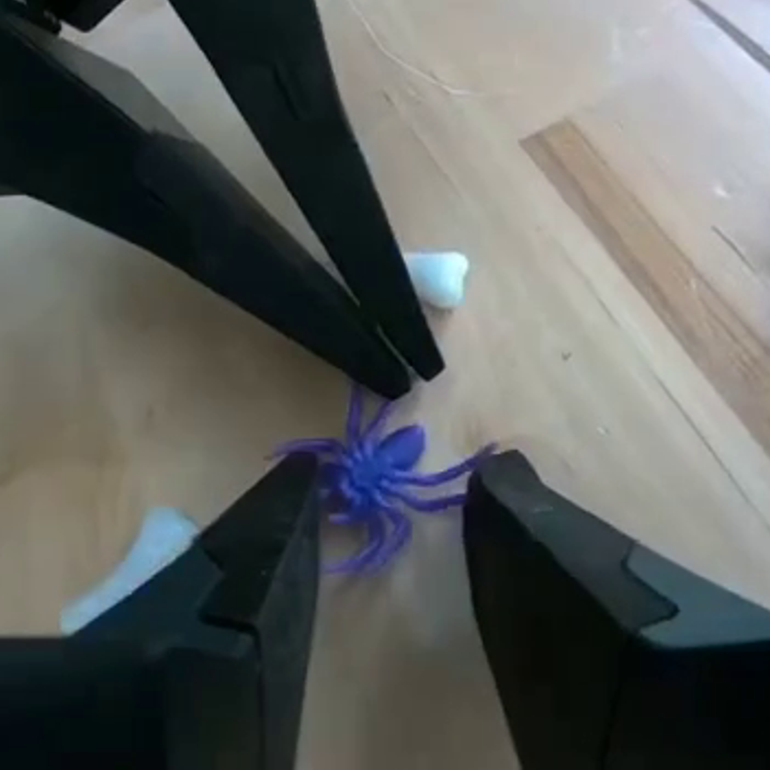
Specify the displacement of the fingertips to the spiky purple spider seen at <369, 459>, resolved along the gripper's left-right, up-down and forward-back axes. In inches, please. -> left 0.2 in; up 0.2 in; back 0.0 in
